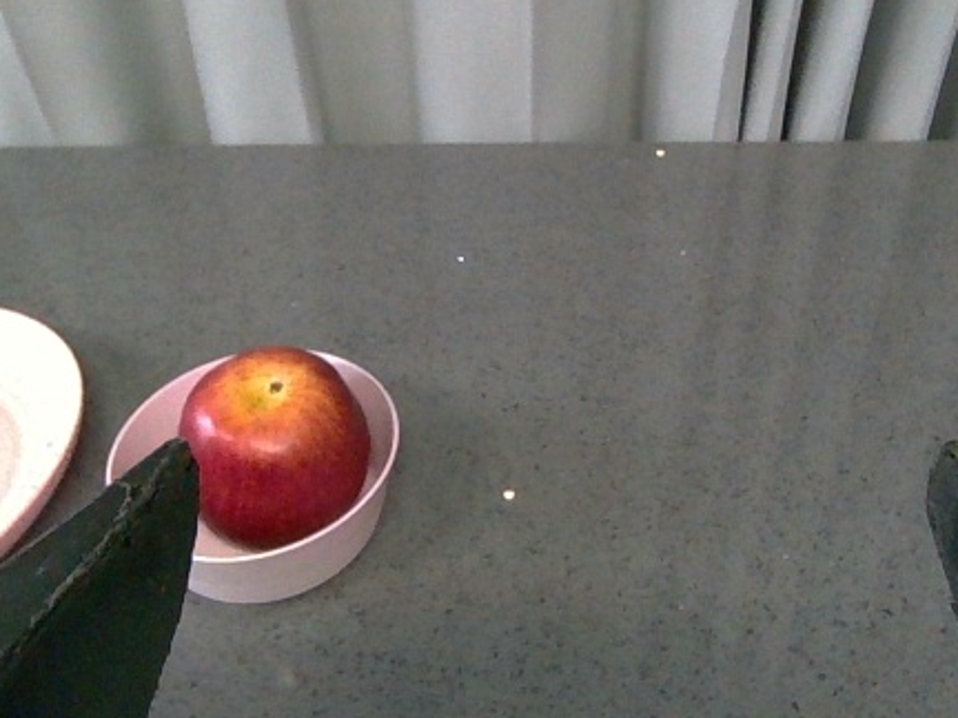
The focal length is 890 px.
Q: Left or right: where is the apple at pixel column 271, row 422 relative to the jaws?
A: left
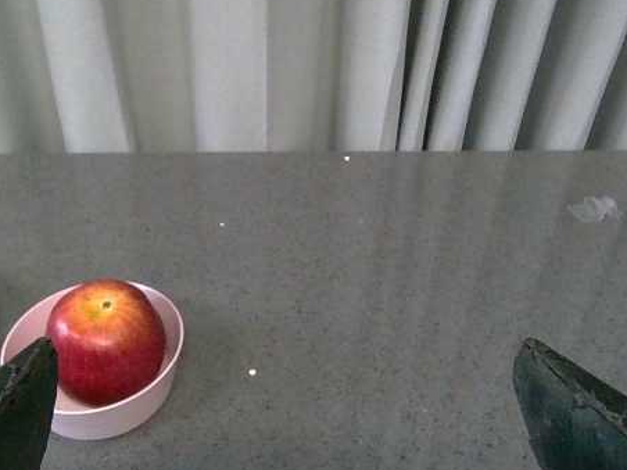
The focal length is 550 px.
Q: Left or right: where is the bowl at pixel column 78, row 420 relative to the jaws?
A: left
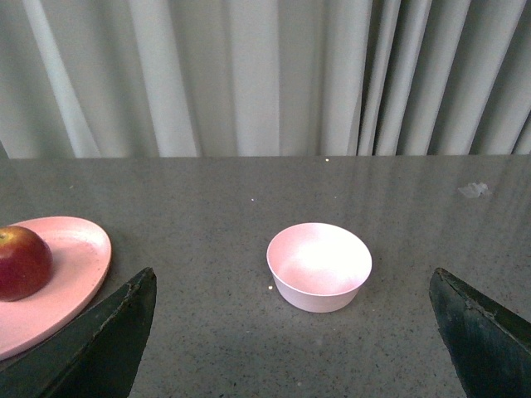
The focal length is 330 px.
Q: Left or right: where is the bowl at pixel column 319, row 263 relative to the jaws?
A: right
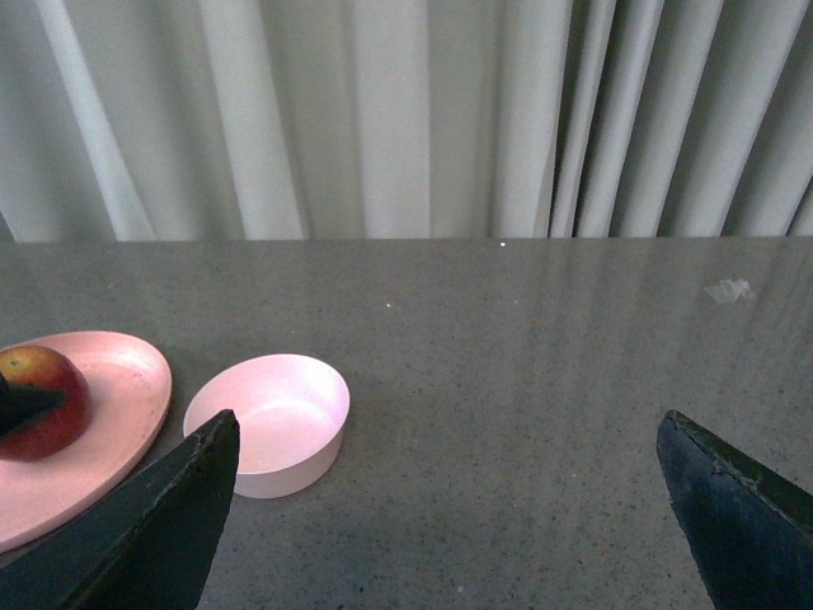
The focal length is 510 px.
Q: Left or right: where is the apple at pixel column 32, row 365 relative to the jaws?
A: left
